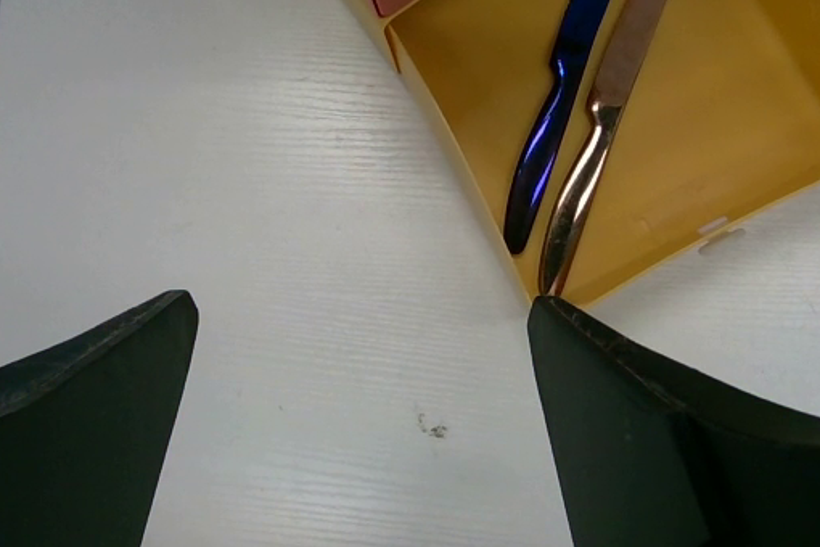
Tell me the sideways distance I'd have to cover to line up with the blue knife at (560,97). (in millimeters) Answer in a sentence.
In the left-right direction, the blue knife at (560,97) is displaced from the claw by 97 mm to the right.

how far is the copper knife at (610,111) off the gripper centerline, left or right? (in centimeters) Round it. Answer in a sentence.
The arm's lateral step to align the jaws with the copper knife at (610,111) is 12 cm to the right.

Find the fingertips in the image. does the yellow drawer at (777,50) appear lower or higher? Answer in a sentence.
The yellow drawer at (777,50) is higher in the image.

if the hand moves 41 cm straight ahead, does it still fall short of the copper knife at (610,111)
no

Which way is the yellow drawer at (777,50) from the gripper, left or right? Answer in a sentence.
In this image, the yellow drawer at (777,50) sits on the gripper's right.

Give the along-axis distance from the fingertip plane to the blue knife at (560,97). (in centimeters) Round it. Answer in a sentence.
Only counting the approach direction, the blue knife at (560,97) is forward of the fingertip plane by 18 cm.

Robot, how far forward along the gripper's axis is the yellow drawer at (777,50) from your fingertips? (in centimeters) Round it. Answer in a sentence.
The remaining forward travel before the fingers are even with the yellow drawer at (777,50) is 20 cm.

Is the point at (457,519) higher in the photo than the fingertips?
No.

